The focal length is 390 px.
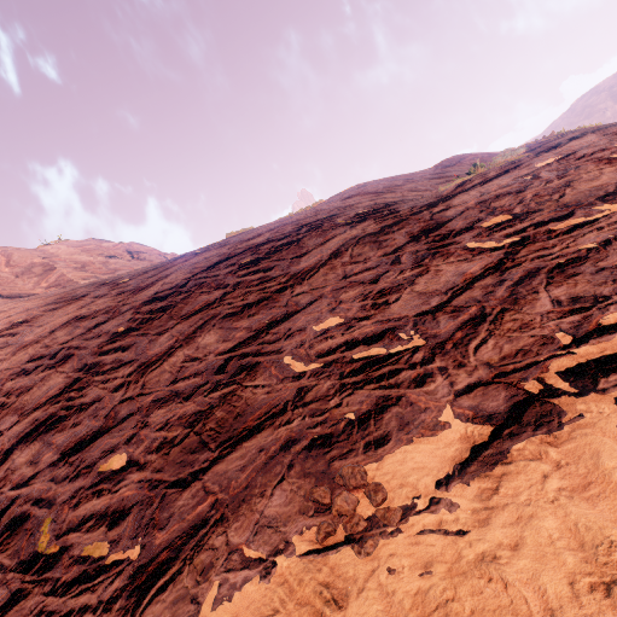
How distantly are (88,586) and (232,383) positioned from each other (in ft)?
7.63

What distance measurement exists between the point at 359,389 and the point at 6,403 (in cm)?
692

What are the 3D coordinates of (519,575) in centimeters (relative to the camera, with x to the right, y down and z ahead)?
(84, 107, 160)

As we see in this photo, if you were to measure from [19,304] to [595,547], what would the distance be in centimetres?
1504

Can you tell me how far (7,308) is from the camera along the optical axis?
12108mm

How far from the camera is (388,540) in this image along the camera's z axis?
6.77 feet

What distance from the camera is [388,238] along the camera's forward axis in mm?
6860

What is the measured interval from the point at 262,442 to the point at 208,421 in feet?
3.28

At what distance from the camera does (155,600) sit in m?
2.47

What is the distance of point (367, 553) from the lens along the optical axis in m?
2.03

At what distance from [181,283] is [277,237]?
8.34 feet

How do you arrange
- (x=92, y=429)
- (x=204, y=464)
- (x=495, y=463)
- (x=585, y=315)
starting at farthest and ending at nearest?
(x=92, y=429) > (x=204, y=464) > (x=585, y=315) > (x=495, y=463)

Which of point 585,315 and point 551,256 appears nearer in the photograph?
point 585,315

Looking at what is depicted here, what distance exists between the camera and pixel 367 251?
671 centimetres

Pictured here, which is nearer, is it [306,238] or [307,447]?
[307,447]

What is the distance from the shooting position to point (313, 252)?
7582 millimetres

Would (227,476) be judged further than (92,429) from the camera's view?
No

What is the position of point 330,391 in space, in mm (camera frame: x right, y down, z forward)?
(197, 802, 3730)

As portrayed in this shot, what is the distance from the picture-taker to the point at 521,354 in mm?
3011

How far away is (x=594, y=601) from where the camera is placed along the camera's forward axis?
140 centimetres

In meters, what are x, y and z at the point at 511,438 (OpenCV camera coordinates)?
(1.19, 0.77, 2.35)

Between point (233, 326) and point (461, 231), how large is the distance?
3.81 metres

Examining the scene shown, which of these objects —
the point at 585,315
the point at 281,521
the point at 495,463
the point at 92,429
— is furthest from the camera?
the point at 92,429
